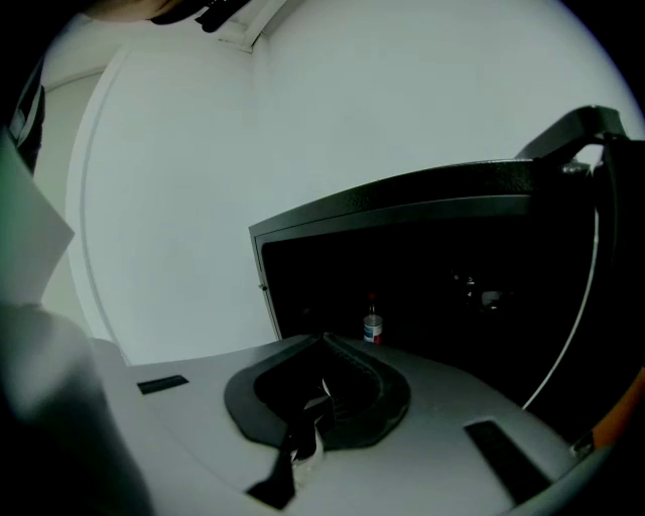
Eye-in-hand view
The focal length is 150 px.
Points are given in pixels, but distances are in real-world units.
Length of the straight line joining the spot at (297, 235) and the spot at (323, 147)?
49.7 cm
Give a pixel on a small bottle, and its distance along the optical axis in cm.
(373, 325), 42.4 cm
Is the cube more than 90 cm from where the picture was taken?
not in view
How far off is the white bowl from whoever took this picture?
not in view
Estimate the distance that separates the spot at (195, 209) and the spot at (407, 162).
81.2 cm
